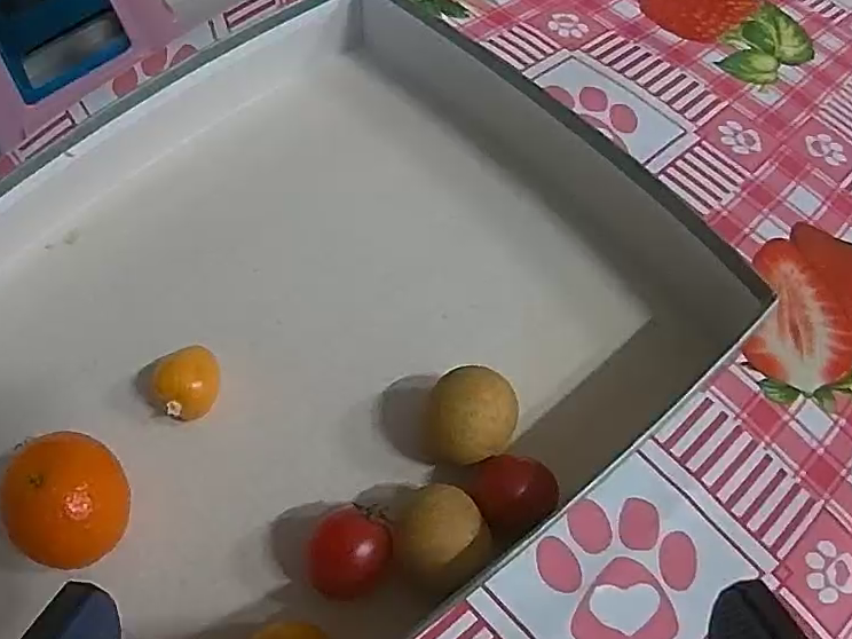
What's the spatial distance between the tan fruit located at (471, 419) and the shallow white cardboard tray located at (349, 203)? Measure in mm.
Around 103 mm

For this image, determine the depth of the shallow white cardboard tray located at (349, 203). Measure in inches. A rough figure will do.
Around 10 in

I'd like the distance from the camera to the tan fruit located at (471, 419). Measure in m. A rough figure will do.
Around 0.19 m

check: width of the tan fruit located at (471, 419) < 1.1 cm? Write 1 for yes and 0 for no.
0

